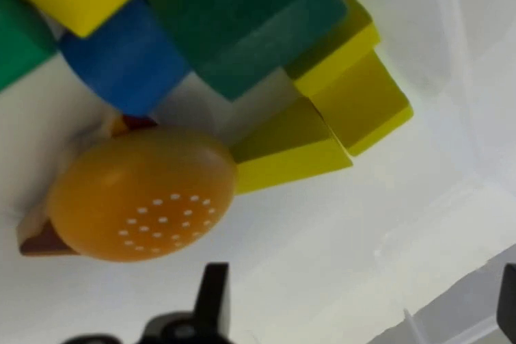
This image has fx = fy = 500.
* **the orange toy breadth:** 7.0 cm
